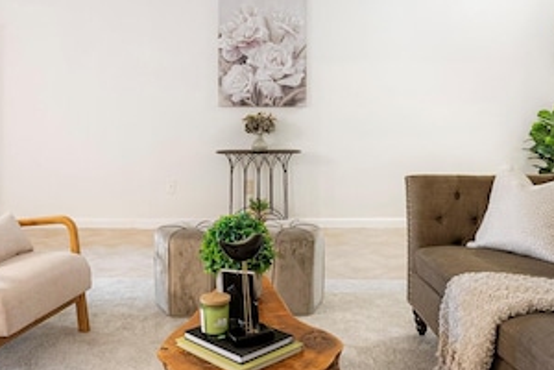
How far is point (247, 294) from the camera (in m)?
1.713
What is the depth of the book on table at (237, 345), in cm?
159.0
